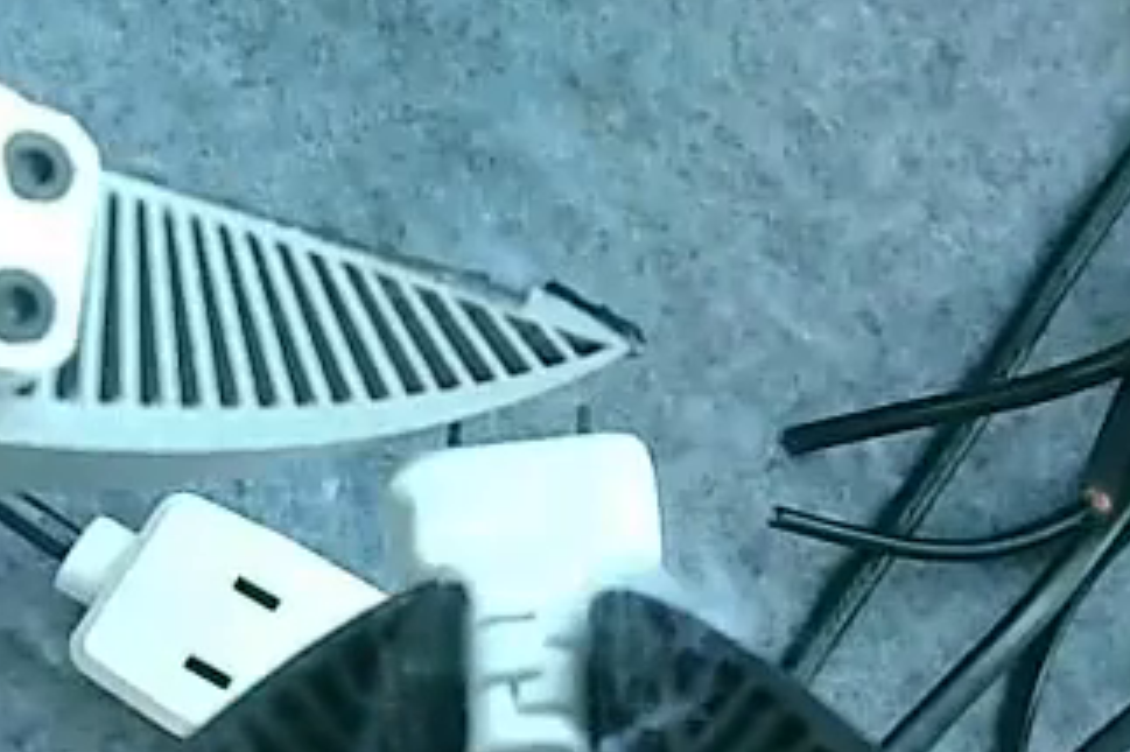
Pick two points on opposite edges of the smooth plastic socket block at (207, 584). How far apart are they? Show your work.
True size ≈ 3.1 cm
Edges: (83, 671), (278, 535)
Size in pixels = √((278 − 83)² + (671 − 535)²) = 238 px
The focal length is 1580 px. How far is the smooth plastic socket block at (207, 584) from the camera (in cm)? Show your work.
Depth = focal length × true size ÷ size in pixels = 1580 × 3.1 ÷ 238 = 20.6 cm
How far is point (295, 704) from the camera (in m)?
0.108
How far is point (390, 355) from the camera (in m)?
0.140
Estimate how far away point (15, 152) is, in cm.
12.3
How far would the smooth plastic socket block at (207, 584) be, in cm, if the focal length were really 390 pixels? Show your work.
Depth = focal length × true size ÷ size in pixels = 390 × 3.1 ÷ 238 = 5.1 cm
